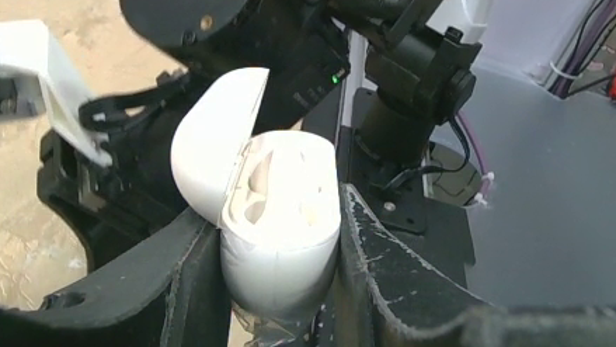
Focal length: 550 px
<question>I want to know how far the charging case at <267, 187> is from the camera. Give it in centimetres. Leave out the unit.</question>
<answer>11.5</answer>
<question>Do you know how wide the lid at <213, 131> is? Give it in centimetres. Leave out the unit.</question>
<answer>1.4</answer>
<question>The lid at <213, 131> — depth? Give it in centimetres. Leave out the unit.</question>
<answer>11.1</answer>
